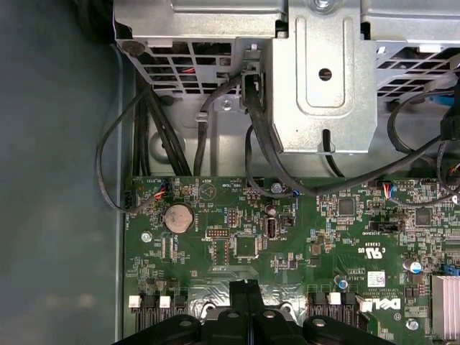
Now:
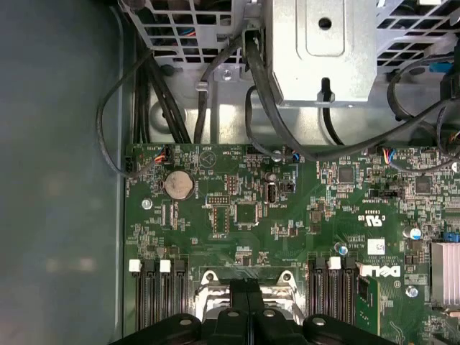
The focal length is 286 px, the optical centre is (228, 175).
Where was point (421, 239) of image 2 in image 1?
[421, 272]
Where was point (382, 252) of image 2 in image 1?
[382, 285]
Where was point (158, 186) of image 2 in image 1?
[158, 219]
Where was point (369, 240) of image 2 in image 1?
[369, 272]
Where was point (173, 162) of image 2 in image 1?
[173, 194]
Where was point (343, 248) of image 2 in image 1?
[343, 281]
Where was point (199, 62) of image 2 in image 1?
[199, 93]
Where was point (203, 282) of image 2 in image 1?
[202, 315]
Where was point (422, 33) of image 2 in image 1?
[423, 72]
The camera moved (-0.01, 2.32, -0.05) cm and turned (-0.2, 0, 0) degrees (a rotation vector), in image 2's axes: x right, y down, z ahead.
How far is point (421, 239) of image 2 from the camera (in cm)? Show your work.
In image 1: (421, 272)
Lens distortion: small
Without the rotation = (421, 272) rotated by (0.2, 0, 0) degrees = (421, 271)
Shift in y = 271 − 239 = 32 px
Pixels from centre = 271 − 175 = 96 px
Depth = (focal length × move down − pixels from centre × move ahead) ÷ shift = (286 × 2.32 − 96 × (-0.05)) ÷ 32 = (663.52 − (-4.8)) ÷ 32 = 668.32 ÷ 32 = 20.9 cm
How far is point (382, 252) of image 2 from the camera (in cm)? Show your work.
In image 1: (382, 285)
Lens distortion: small
Without the rotation = (382, 285) rotated by (0.2, 0, 0) degrees = (382, 284)
Shift in y = 284 − 252 = 32 px
Pixels from centre = 284 − 175 = 109 px
Depth = (focal length × move down − pixels from centre × move ahead) ÷ shift = (286 × 2.32 − 109 × (-0.05)) ÷ 32 = (663.52 − (-5.45)) ÷ 32 = 668.97 ÷ 32 = 20.9 cm
